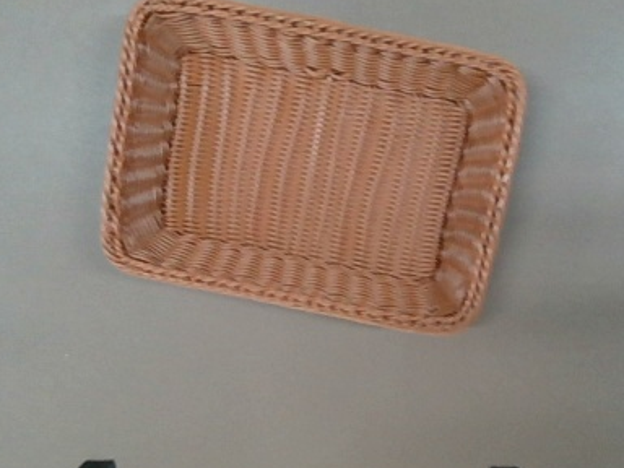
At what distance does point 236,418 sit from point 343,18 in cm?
40.8

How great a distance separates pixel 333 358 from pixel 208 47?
0.320 m

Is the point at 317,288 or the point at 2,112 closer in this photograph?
the point at 317,288

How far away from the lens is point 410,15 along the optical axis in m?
0.587

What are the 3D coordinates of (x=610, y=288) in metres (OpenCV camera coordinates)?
(0.294, 0.054, 0.602)

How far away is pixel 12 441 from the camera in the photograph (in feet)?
2.184

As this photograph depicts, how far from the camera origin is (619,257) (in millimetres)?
598

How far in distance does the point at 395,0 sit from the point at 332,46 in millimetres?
88

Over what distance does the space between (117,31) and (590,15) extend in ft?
1.445

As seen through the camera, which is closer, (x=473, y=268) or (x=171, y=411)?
(x=473, y=268)

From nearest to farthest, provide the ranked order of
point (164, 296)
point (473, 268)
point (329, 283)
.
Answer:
point (473, 268) < point (329, 283) < point (164, 296)

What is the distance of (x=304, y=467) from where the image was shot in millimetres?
646

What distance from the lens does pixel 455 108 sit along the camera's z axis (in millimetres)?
588

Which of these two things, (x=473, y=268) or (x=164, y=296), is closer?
(x=473, y=268)

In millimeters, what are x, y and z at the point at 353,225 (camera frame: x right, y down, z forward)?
(41, -8, 608)

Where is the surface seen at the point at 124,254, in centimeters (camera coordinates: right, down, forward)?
(-16.7, 1.9, 57.0)

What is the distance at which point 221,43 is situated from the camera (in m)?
0.579

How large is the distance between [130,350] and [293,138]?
270mm

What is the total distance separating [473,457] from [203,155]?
40.8cm

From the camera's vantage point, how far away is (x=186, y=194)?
2.021 feet

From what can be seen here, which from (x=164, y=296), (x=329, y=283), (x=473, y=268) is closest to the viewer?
(x=473, y=268)

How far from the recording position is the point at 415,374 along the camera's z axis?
2.055 ft

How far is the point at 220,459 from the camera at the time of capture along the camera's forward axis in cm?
65.2
